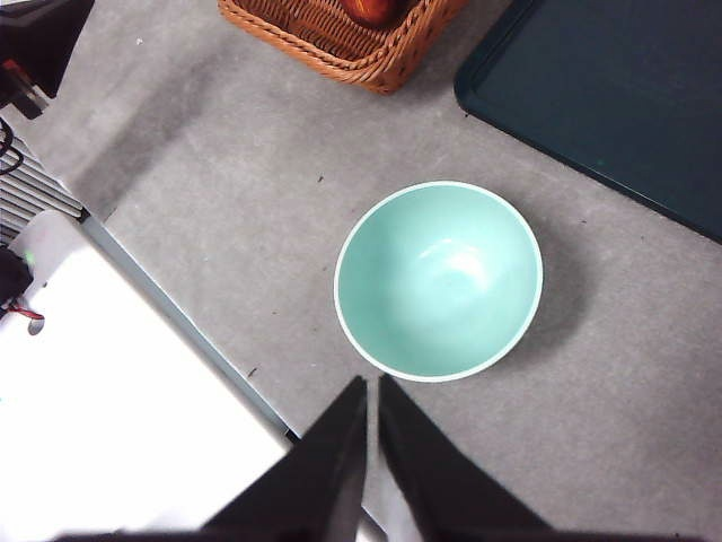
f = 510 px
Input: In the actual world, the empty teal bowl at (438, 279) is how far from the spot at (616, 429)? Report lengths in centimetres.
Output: 13.6 cm
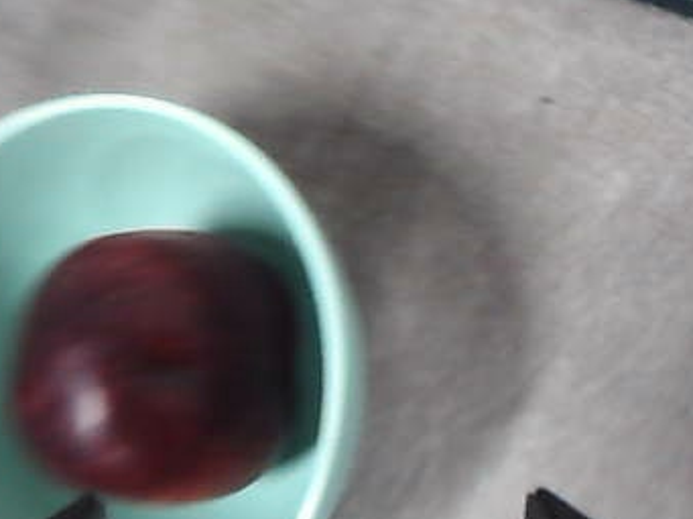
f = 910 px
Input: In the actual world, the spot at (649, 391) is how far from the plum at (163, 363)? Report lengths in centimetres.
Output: 10.1 cm
